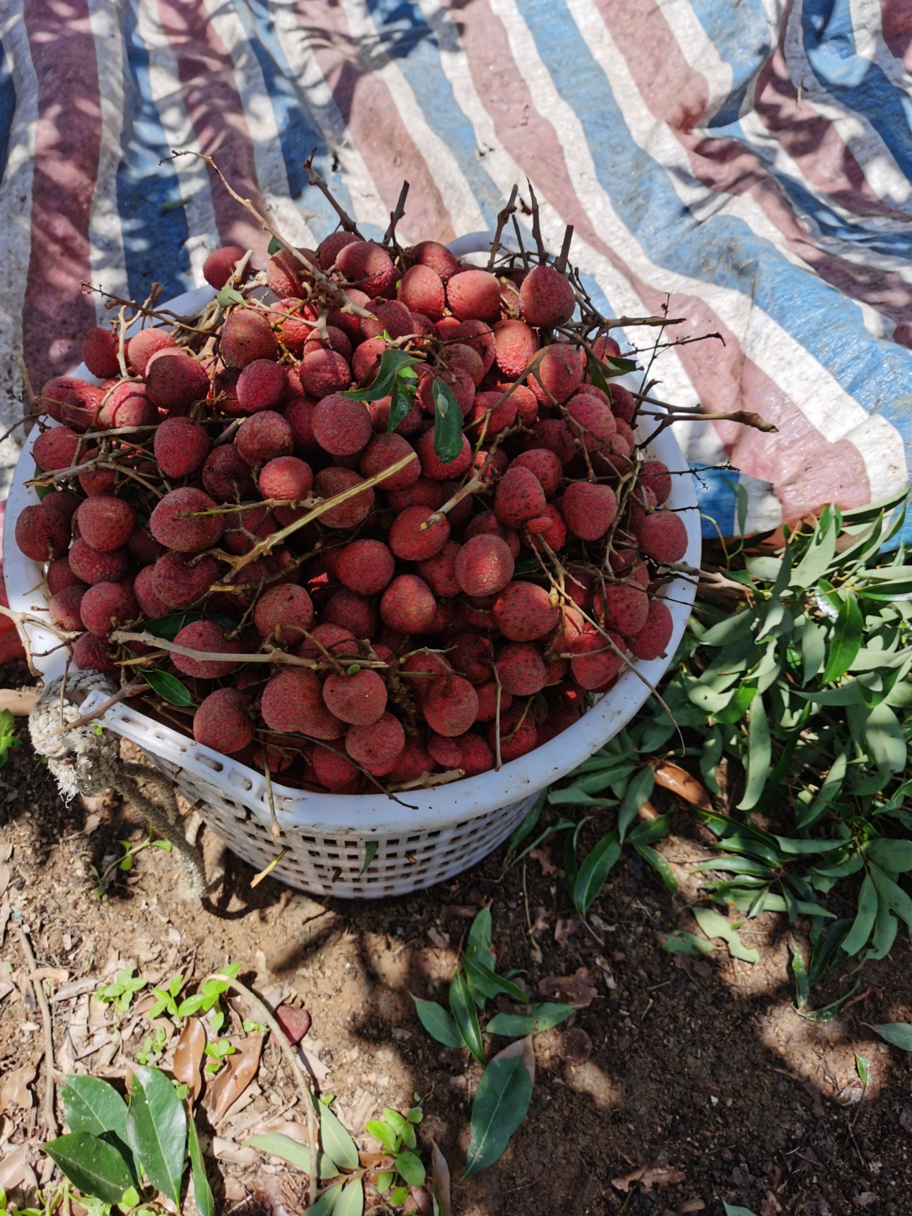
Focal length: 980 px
In this image, the depth of the brown dried leaf at [234, 1076] is roughly 64.4 centimetres.
In this image, the depth of the red lychee fruit at [186, 521] is roughly 48.2 centimetres.
In this image, the depth of the pile of lychee is roughly 49.6 centimetres.
In this image, the depth of the spot at pixel [725, 905] is roughly 74.9 centimetres.
In this image, the depth of the green lychee leaf at [446, 422] is roughly 45.3 centimetres.
In this image, the depth of the spot at pixel [775, 978] is roughly 71.7 centimetres.
